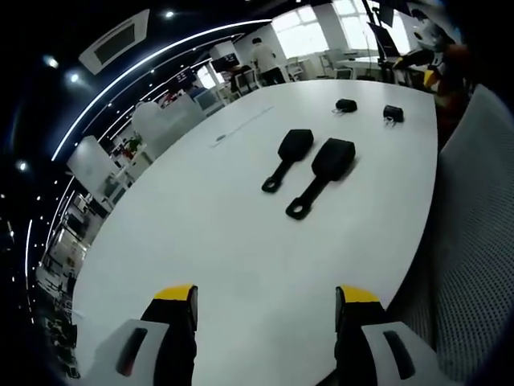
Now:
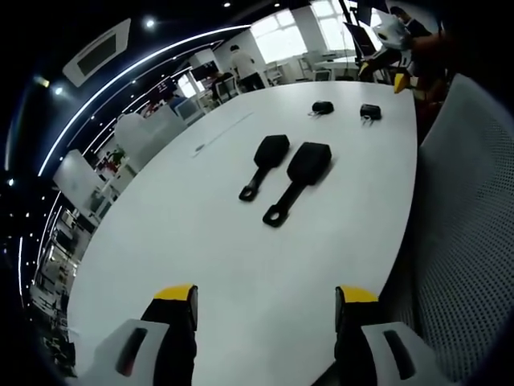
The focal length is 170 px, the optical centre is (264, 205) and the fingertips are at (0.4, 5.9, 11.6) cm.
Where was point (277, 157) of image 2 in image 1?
[301, 151]
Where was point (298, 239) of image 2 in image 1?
[320, 233]
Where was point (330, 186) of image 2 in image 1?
[353, 184]
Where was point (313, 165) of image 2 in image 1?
[337, 161]
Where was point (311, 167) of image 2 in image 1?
[336, 163]
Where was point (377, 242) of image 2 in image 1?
[395, 242]
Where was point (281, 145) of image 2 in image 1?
[305, 140]
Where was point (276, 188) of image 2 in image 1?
[300, 182]
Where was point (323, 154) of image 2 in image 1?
[347, 151]
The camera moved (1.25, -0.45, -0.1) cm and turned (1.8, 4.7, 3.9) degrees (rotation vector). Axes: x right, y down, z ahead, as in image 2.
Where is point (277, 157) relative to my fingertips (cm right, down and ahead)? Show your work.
Same point in image 1: (301, 151)
Lens distortion: small
With the camera's turn undone = (301, 151) rotated by (-1.8, -4.7, -3.9) degrees = (283, 156)
Parallax in x = 283 - 277 = 6 px, too small to triangulate
Depth ≈ 30.1 cm
Right of the camera ≈ 2.3 cm
Down from the camera ≈ -8.8 cm
From the fingertips = (right, down, depth) - fingertips = (2.3, -8.8, 30.1) - (0.4, 5.9, 11.6) = (1.9, -14.7, 18.5) cm
Between the fingers? no
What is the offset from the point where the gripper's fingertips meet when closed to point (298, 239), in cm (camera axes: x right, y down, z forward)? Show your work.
Same point in image 1: (320, 233)
Lens distortion: small
With the camera's turn undone = (320, 233) rotated by (-1.8, -4.7, -3.9) degrees = (307, 234)
Parallax in x = 307 - 298 = 9 px, too small to triangulate
Depth ≈ 20.1 cm
Right of the camera = (x - centre x) × depth / focal length = (298 - 264) × 20.1 / 170 = 4.0 cm
Down from the camera = (y - centre y) × depth / focal length = (239 - 205) × 20.1 / 170 = 4.0 cm
From the fingertips = (right, down, depth) - fingertips = (4.0, 4.0, 20.1) - (0.4, 5.9, 11.6) = (3.6, -1.9, 8.5) cm
Between the fingers? no
